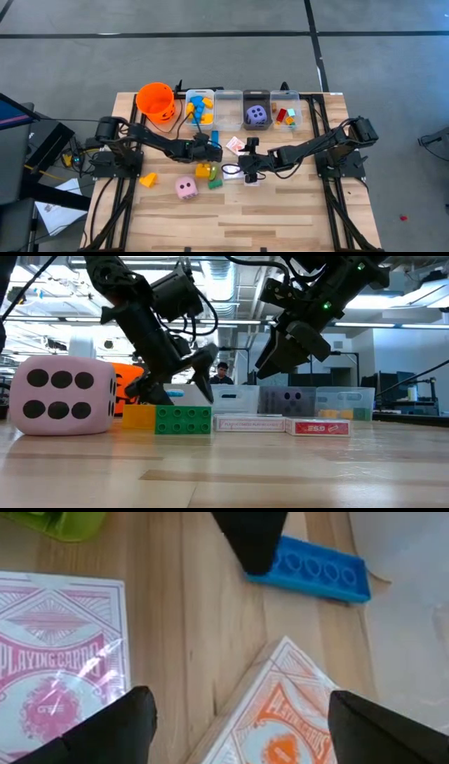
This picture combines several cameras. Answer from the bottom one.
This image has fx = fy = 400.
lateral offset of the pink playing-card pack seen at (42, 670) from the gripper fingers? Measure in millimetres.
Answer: The arm's lateral step to align the jaws with the pink playing-card pack seen at (42, 670) is 75 mm left.
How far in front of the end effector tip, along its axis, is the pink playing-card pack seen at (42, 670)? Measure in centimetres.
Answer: The fingertips would come level with the pink playing-card pack seen at (42, 670) after a forward move of 4.6 cm.
